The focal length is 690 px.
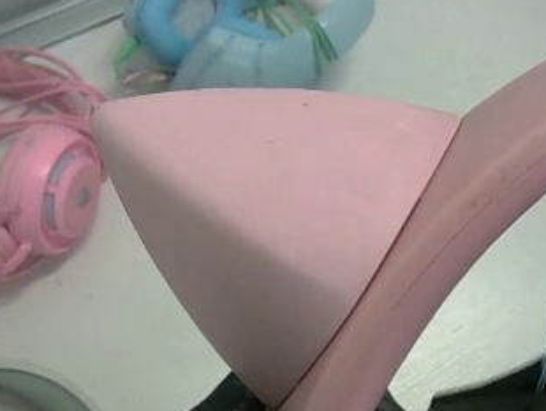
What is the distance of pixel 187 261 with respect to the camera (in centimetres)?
10.2

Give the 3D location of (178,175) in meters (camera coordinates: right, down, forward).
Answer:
(-0.013, -0.004, 0.100)

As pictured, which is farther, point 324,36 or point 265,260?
point 324,36

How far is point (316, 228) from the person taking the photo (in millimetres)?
90

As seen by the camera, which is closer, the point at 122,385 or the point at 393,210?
the point at 393,210

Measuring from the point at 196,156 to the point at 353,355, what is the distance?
0.04m

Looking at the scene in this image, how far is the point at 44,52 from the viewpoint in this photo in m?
0.68

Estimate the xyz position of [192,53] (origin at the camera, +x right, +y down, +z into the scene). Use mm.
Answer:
(-64, -121, 584)

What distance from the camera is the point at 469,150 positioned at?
8.9 centimetres

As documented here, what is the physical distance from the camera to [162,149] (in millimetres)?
103

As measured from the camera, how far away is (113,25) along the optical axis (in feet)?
2.29

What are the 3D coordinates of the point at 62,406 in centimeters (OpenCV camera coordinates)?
(-15.2, 14.6, 50.0)

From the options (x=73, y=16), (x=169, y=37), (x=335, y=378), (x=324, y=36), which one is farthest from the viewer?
(x=73, y=16)

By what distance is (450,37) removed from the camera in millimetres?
713

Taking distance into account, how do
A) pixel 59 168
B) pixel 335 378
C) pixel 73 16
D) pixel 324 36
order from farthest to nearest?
pixel 73 16, pixel 324 36, pixel 59 168, pixel 335 378

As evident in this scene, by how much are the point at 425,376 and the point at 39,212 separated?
13.06 inches

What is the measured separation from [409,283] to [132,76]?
0.56 metres

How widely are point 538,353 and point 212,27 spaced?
15.37 inches

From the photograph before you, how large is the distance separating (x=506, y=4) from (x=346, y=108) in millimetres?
707

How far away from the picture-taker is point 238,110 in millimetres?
104

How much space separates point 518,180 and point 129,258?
53.8 cm

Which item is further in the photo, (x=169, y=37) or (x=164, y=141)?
(x=169, y=37)

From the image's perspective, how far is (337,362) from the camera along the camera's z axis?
0.284 ft
